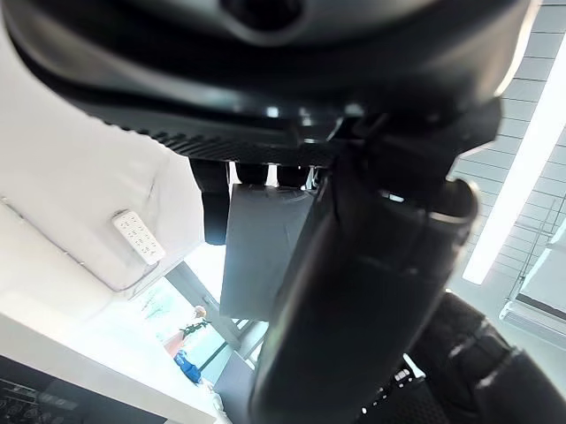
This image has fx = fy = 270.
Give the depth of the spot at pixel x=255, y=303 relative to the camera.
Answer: approximately 0.116 m
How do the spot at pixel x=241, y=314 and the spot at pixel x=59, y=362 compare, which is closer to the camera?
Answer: the spot at pixel x=241, y=314
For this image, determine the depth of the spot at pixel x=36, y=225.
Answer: approximately 0.653 m
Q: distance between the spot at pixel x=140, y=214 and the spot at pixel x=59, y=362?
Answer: approximately 0.584 m
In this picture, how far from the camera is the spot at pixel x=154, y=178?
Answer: approximately 0.847 m
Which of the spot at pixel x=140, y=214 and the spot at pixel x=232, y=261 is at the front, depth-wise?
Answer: the spot at pixel x=232, y=261
